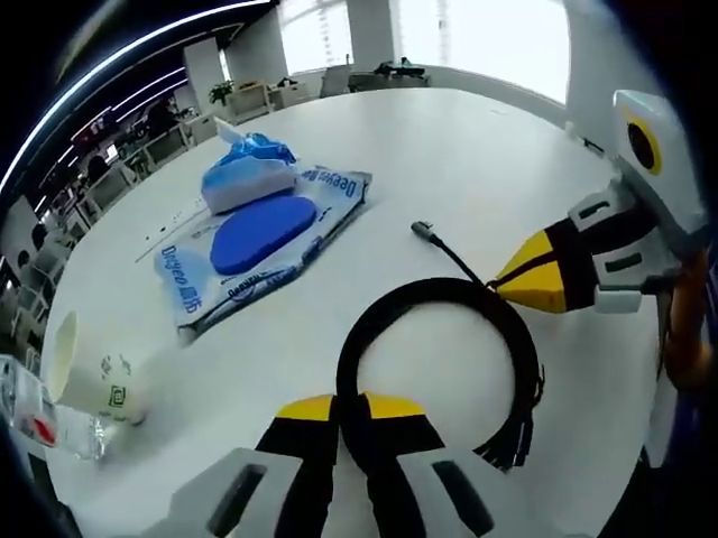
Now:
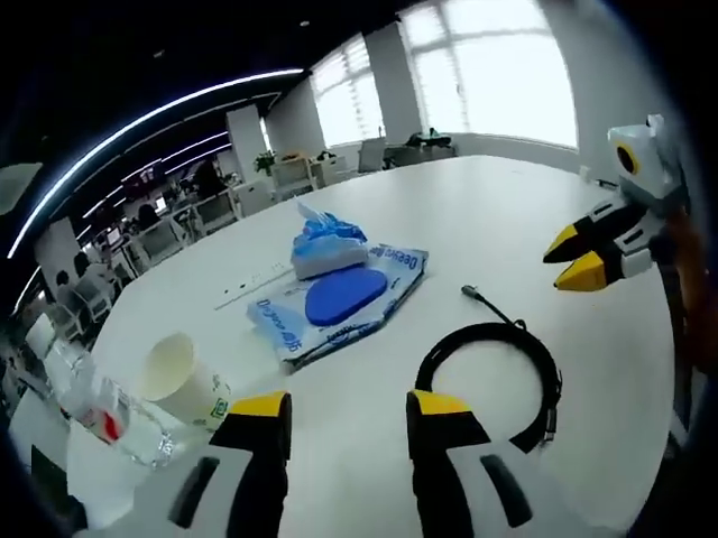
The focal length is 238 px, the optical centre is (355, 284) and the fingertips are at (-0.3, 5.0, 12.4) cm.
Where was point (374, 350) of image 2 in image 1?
[288, 306]
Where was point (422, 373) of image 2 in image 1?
[350, 345]
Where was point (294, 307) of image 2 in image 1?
[201, 253]
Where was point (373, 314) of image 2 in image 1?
[289, 257]
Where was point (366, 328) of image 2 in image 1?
[277, 278]
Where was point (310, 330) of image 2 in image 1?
[213, 282]
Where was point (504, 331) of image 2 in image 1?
[469, 292]
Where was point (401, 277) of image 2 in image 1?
[333, 206]
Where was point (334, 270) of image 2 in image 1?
[254, 200]
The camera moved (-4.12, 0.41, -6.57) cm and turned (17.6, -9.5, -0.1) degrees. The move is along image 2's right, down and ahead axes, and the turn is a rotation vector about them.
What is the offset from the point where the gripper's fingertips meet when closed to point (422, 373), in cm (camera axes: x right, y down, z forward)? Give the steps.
Match in image 1: (350, 345)
Lens distortion: too large to triangulate
Depth ~ 18.2 cm
Right of the camera ~ 5.6 cm
Down from the camera ~ 7.4 cm
Offset = (right, down, depth) - fingertips = (5.6, 7.4, 18.2) - (-0.3, 5.0, 12.4) = (5.9, 2.4, 5.8) cm
Would closing now pinch that exact spot? no
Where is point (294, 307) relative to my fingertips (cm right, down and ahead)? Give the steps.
Match in image 1: (201, 253)
Lens distortion: too large to triangulate
Depth ~ 28.5 cm
Right of the camera ~ -7.5 cm
Down from the camera ~ 2.9 cm
Offset = (right, down, depth) - fingertips = (-7.5, 2.9, 28.5) - (-0.3, 5.0, 12.4) = (-7.2, -2.1, 16.1) cm
Would closing now pinch that exact spot? no
